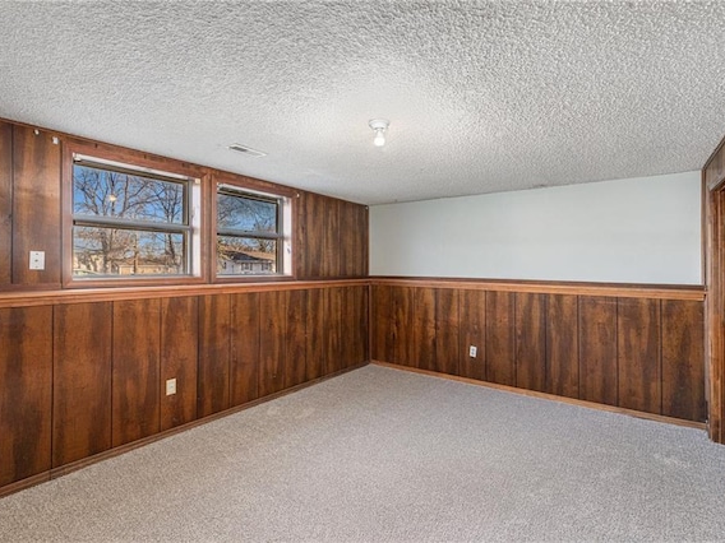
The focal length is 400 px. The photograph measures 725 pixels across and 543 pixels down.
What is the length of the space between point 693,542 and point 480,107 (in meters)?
2.37

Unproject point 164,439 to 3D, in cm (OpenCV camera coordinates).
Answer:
(-151, 128, 307)

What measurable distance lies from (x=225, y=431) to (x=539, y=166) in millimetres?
3399

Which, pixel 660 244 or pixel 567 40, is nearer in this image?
pixel 567 40

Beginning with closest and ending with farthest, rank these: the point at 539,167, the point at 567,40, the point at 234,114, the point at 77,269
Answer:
the point at 567,40 < the point at 234,114 < the point at 77,269 < the point at 539,167

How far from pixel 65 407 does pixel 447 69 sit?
2.97 metres

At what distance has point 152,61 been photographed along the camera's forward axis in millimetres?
1697

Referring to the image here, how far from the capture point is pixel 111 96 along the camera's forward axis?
2.06 metres

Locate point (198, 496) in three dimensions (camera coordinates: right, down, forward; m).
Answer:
(-0.93, 1.28, 2.28)

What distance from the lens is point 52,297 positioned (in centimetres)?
250

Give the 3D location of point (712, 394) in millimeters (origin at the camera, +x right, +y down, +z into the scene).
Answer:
(2688, 943, 3017)

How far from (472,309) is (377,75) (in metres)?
3.28

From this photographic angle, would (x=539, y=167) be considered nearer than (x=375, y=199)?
Yes

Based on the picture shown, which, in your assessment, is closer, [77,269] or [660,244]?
[77,269]

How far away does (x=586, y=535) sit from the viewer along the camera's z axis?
6.27 feet

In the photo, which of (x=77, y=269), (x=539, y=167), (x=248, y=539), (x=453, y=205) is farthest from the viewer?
(x=453, y=205)

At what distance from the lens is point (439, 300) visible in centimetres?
481

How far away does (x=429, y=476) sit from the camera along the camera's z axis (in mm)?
2474

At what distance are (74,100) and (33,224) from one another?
94 cm

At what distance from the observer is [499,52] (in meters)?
1.57

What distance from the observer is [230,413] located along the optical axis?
358 centimetres

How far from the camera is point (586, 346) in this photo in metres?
3.84

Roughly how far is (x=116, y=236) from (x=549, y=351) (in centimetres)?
405
